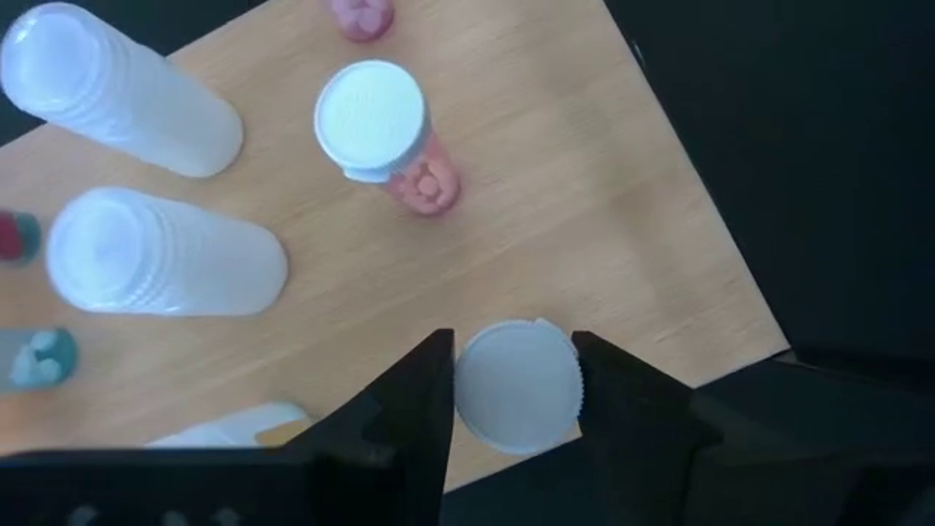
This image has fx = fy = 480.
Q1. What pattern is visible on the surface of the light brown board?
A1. The board displays a streaked wood-grain pattern.

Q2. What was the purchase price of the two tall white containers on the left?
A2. The purchase price of the two tall white containers cannot be determined from the photo.

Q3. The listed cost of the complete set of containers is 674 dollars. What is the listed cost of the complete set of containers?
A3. The listed cost of the complete set of containers is 674 dollars.

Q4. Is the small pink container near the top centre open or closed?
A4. Closed with a lid

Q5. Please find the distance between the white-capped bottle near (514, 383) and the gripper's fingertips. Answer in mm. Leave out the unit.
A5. 14

